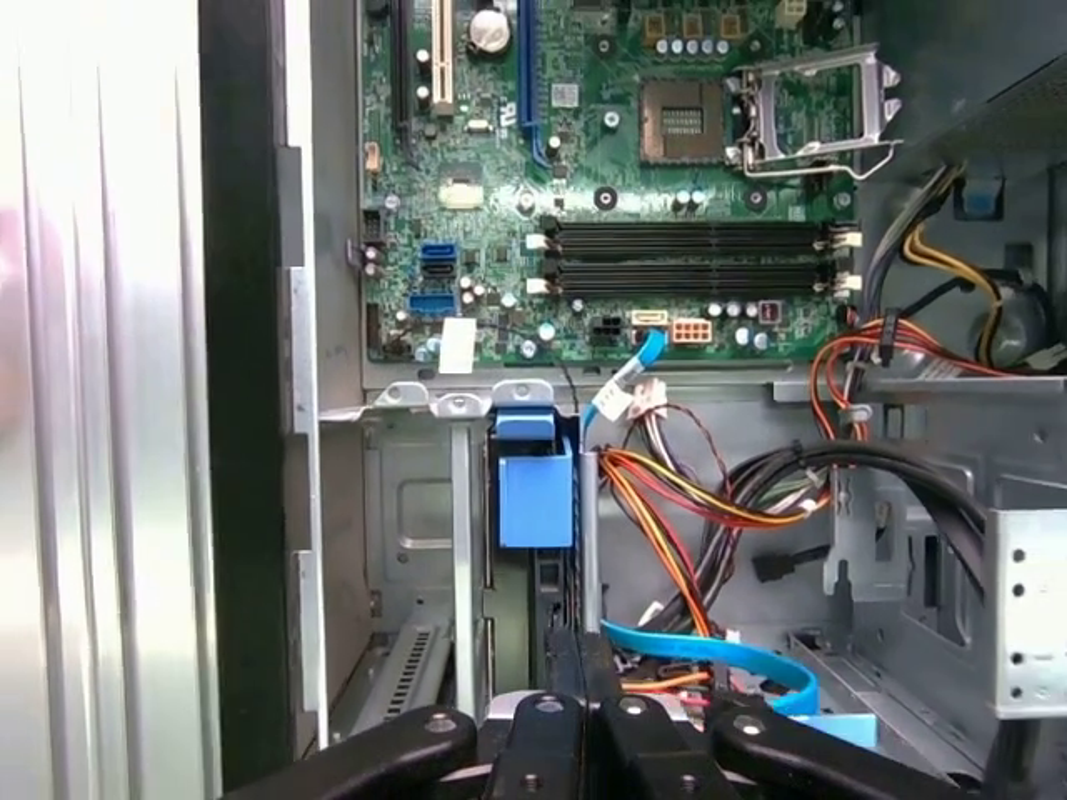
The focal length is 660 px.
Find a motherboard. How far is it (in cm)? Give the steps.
Pixel: (561, 195)
Edge pixels: (362, 182), (854, 182)
Size in pixels = 854 - 362 = 492 px
Real size ≈ 24.6 cm
Depth = focal length · real size / size in pixels = 660 · 24.6 / 492 = 33.0 cm
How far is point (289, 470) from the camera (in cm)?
17.5
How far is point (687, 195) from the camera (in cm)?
32.2
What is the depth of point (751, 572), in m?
0.352
